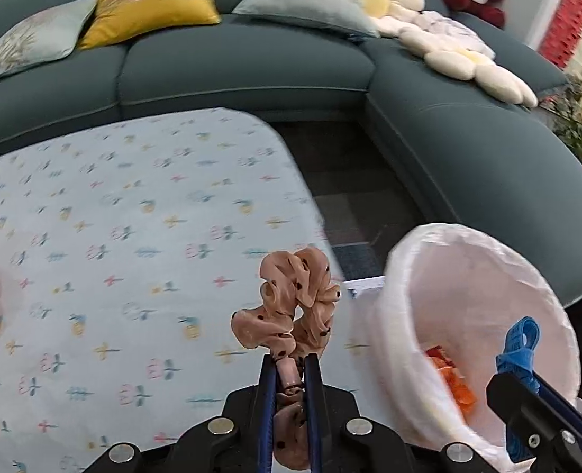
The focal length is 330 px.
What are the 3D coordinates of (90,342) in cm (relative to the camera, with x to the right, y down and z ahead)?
(-15.6, 7.7, 20.8)

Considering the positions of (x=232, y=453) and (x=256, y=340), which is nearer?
(x=232, y=453)

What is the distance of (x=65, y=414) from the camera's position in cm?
16.8

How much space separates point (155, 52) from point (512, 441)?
0.947 metres

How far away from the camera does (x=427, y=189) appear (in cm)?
69.0

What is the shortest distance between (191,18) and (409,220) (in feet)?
3.004

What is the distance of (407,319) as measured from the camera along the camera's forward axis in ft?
0.705

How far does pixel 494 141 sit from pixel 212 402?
29.21 inches

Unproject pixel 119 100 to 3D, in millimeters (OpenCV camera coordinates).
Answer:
(-420, -351, 682)

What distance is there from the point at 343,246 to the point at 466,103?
1.711ft

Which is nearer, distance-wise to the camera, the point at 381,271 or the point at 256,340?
the point at 256,340

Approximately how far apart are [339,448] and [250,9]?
1.049 metres

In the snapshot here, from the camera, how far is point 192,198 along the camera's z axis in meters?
0.316

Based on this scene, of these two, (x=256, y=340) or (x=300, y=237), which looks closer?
(x=256, y=340)

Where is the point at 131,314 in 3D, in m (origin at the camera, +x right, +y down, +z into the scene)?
(-0.126, 0.058, 0.230)

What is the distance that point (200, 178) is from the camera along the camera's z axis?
337 millimetres

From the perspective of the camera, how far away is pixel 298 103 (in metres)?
0.864

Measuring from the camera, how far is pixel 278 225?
0.307 meters

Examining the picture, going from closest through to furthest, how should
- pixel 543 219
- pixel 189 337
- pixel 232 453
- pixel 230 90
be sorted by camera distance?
pixel 232 453 → pixel 189 337 → pixel 543 219 → pixel 230 90

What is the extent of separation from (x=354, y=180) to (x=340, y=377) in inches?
36.28

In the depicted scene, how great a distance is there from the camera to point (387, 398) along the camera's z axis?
0.214 metres

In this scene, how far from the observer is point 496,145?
605mm

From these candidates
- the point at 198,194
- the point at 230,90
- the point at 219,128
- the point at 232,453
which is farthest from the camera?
the point at 230,90
